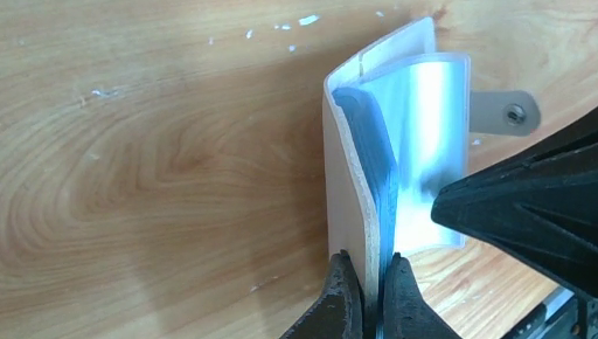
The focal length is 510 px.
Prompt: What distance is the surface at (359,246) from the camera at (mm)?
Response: 122

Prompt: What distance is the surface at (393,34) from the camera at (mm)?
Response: 196

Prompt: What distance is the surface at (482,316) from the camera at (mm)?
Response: 296

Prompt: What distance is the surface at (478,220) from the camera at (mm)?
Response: 196

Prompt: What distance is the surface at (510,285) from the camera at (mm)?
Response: 312

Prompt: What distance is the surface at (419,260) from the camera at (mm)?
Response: 253

